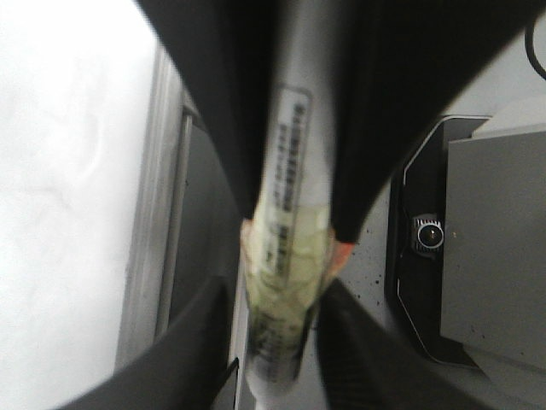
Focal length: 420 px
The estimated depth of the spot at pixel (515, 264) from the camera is 59 centimeters.
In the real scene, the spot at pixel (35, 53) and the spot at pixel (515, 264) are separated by 62 centimeters, point to point.
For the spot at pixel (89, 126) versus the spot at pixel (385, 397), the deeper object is the spot at pixel (89, 126).
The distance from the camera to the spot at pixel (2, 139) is 19 centimeters.
